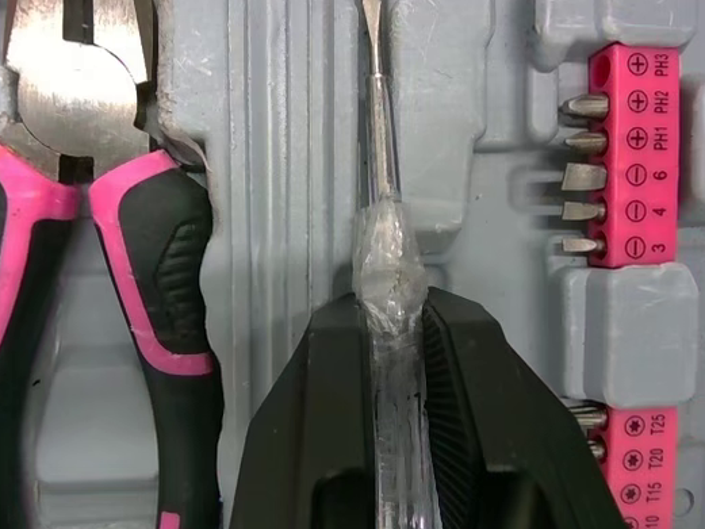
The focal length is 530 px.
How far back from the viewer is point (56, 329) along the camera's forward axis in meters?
0.107

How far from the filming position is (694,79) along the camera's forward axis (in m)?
0.114

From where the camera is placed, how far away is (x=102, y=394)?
0.109m

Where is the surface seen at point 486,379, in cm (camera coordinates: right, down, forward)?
(1.8, 1.5, 6.9)

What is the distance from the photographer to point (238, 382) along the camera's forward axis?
105 millimetres

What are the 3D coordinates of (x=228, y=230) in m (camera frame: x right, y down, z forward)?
(-0.025, -0.007, 0.105)

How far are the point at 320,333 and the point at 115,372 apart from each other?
52 mm

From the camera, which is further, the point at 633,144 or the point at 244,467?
the point at 633,144

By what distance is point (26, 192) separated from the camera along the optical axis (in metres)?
0.096

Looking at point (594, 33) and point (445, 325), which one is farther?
point (594, 33)

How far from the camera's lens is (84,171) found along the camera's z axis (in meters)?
0.104

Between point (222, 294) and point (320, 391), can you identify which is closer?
point (320, 391)

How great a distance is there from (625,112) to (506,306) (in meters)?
0.047

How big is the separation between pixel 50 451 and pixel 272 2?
0.336 ft

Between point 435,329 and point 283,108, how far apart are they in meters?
0.053

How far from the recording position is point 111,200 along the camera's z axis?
0.098 meters

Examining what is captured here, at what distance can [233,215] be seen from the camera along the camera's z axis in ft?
0.343

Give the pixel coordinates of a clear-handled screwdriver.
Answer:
[379, 175]
